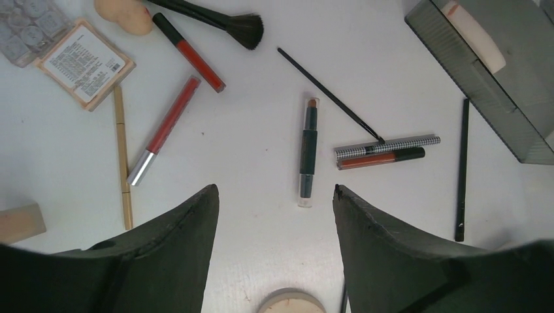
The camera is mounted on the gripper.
With respect to the gripper tips, the lateral displacement of the red gloss near (181, 101) is 10.0 centimeters to the left.
The along-axis distance from the fingertips to the red gloss near (181, 101) works out to 15.4 centimeters.
The lateral offset of the dark stick near (310, 77) from the gripper fingertips is 3.9 centimeters to the right.
Compared with the jaws, the black brush near (243, 26) is off to the left.
For the fingertips to be even with the black brush near (243, 26), the arm must advance 21.7 centimeters.
